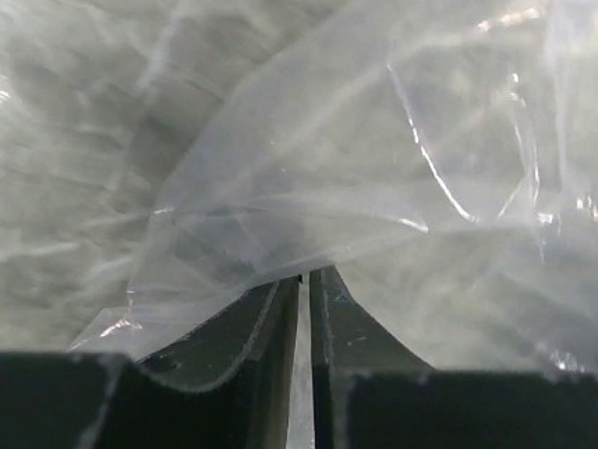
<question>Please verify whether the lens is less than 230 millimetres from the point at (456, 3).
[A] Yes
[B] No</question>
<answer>A</answer>
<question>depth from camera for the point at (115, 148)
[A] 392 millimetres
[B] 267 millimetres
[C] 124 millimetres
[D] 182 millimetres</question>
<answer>C</answer>
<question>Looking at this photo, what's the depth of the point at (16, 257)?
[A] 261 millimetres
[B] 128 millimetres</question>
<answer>B</answer>
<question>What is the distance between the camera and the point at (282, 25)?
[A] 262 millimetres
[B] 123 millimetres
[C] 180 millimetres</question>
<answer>B</answer>
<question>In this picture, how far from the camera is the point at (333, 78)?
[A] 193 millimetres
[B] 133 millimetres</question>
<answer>B</answer>
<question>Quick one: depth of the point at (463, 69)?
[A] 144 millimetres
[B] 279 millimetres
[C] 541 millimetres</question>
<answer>A</answer>
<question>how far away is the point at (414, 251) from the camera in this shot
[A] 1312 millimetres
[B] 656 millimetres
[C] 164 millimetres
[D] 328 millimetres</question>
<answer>C</answer>
